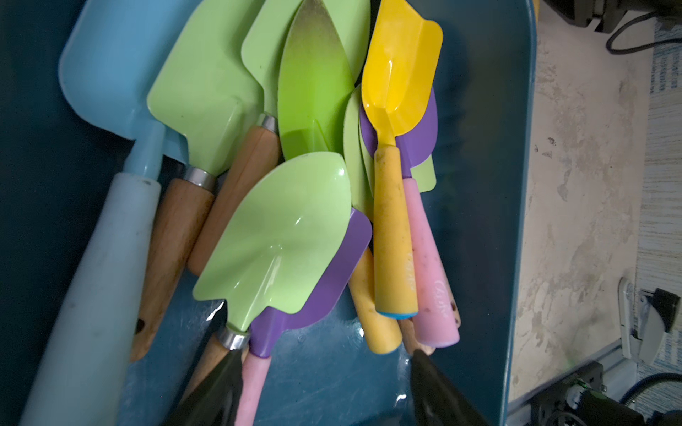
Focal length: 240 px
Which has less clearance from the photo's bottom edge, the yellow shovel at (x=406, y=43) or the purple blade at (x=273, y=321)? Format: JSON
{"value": "the purple blade"}

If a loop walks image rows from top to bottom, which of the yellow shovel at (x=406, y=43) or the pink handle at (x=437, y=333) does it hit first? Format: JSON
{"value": "the yellow shovel"}

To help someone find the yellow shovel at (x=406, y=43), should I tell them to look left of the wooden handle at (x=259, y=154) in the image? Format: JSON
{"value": "no"}

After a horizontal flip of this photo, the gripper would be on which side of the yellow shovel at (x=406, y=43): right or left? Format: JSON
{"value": "right"}

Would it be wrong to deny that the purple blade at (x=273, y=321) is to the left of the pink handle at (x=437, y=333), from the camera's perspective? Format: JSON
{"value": "yes"}

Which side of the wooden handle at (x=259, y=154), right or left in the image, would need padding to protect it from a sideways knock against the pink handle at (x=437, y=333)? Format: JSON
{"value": "right"}

